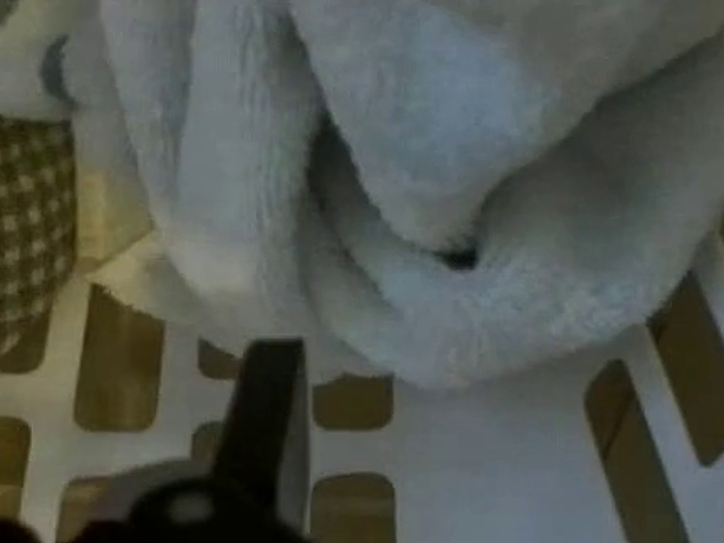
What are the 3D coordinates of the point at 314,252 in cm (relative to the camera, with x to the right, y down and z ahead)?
(-0.9, -0.4, 22.5)

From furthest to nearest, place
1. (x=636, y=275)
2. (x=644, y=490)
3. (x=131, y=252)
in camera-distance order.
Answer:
(x=131, y=252)
(x=644, y=490)
(x=636, y=275)

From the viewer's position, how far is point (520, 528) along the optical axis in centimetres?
26.8

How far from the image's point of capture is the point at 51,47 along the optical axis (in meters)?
0.253

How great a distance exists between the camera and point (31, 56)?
0.255 m

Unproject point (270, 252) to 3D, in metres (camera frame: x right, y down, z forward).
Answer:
(-0.016, -0.004, 0.218)

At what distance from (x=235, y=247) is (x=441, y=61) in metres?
0.065

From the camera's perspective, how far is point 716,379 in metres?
0.224

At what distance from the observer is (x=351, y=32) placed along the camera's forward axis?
0.170 meters

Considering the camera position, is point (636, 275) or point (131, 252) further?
point (131, 252)

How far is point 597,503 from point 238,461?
15.7 centimetres

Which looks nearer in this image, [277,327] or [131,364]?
[277,327]

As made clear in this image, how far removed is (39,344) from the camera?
12.54 inches

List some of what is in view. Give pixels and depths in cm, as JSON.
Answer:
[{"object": "bare basket wall", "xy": [488, 473], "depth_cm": 27.6}]

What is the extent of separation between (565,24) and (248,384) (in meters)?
0.063

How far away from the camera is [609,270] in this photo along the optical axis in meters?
0.204

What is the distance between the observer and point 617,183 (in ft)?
0.655

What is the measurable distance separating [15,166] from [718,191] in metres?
0.164
